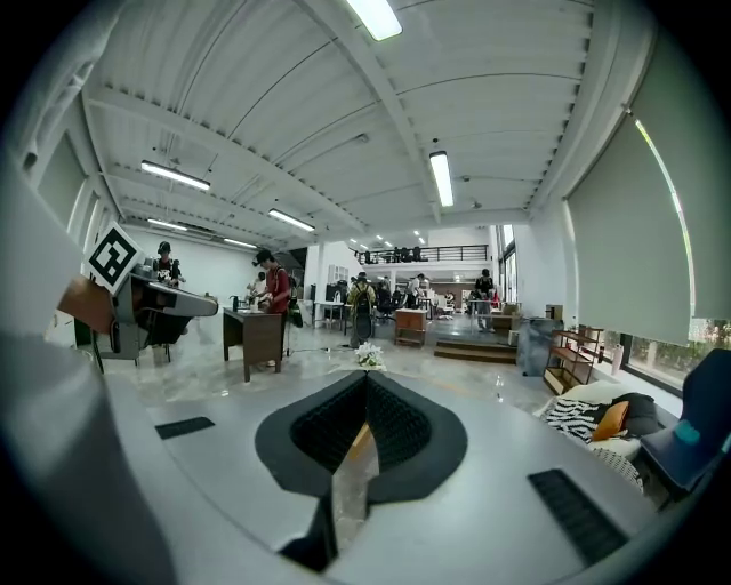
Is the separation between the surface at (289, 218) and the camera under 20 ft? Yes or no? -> Yes.
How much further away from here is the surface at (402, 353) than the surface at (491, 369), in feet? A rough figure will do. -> 3 ft.
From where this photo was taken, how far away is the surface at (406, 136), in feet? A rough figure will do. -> 5 ft.
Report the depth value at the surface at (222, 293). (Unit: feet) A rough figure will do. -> 15 ft.
